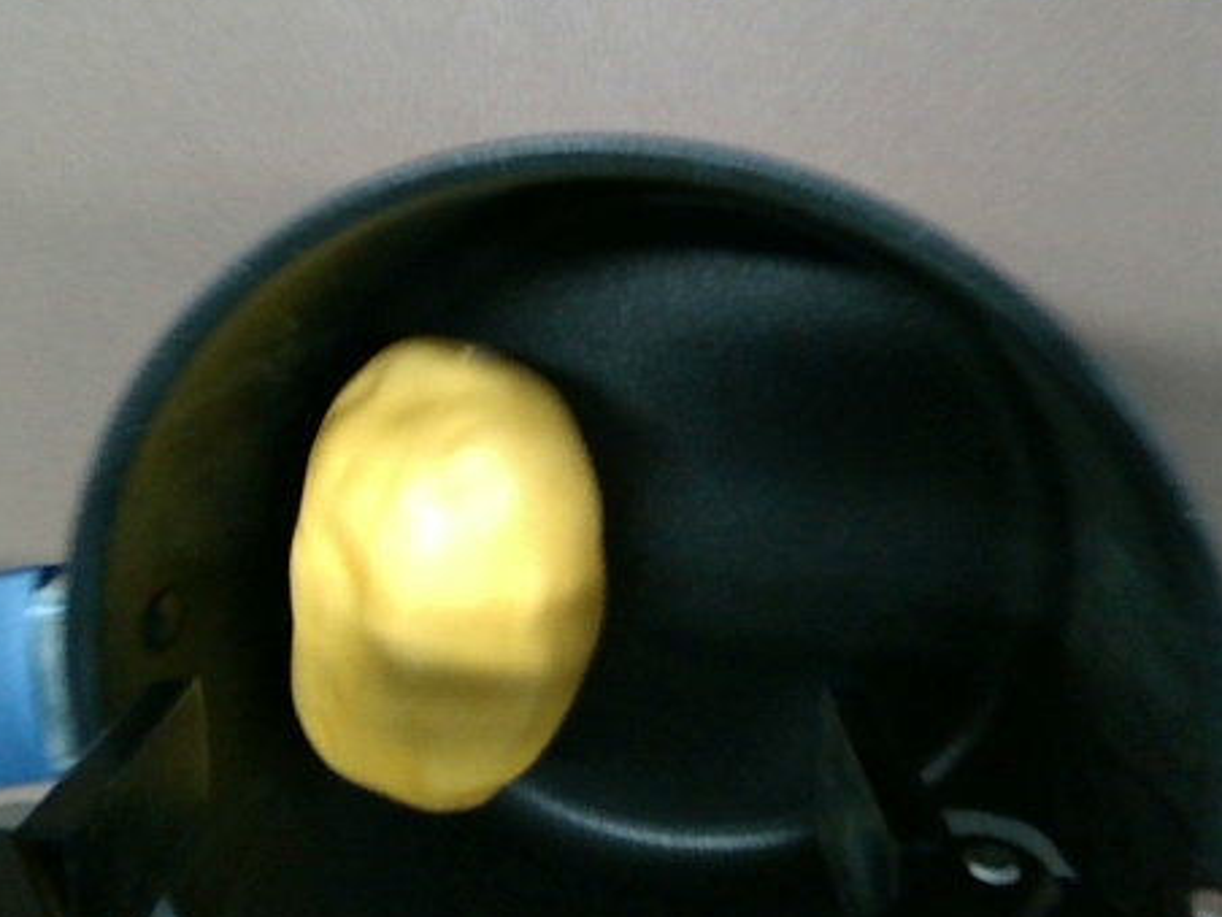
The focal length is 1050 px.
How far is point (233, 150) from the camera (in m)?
0.237
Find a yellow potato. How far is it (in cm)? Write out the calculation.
Location: (444, 569)
Edges: (448, 342), (448, 812)
Apparent size = 812 - 342 = 470 px
Physical size ≈ 8.5 cm
Depth = focal length * physical size / apparent size = 1050 * 8.5 / 470 = 19.0 cm
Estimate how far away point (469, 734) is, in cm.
18.2
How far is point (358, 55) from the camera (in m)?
0.228
